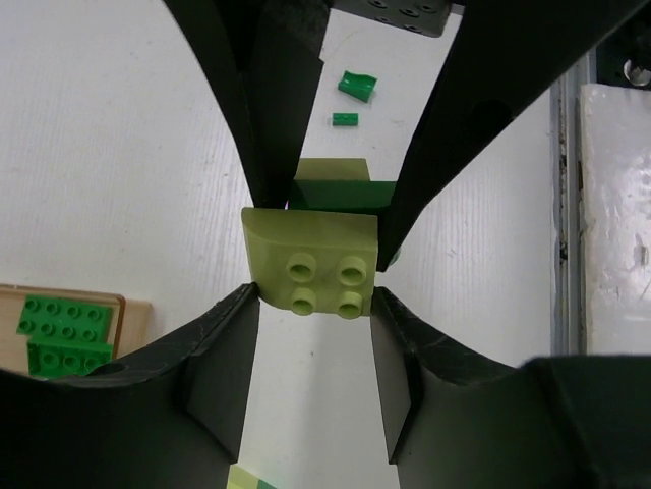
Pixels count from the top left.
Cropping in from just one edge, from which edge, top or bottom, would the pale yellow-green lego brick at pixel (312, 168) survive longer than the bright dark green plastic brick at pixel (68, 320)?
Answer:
bottom
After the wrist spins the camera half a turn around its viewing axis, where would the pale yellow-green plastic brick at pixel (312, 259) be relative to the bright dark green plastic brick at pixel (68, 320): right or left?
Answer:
left
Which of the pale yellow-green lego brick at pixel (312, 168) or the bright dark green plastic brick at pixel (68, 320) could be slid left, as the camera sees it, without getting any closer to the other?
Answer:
the bright dark green plastic brick
